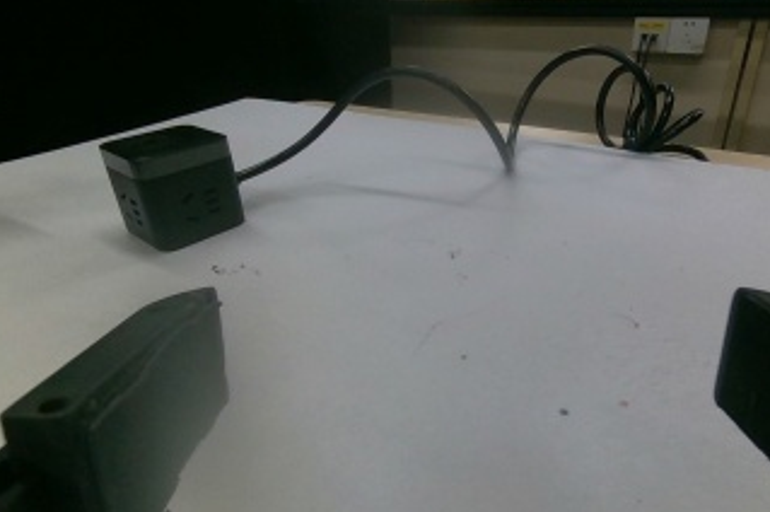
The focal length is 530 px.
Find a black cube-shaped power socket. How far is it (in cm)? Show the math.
Location: (167, 165)
Endpoints: (119, 202), (232, 167)
Apparent size = √((232 - 119)² + (202 - 167)²) = 118 px
Physical size ≈ 6.9 cm
Distance = focal length × physical size / apparent size = 530 × 6.9 / 118 = 31.0 cm
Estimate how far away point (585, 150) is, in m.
0.42
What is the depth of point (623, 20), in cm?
133.8
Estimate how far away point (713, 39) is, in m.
1.27
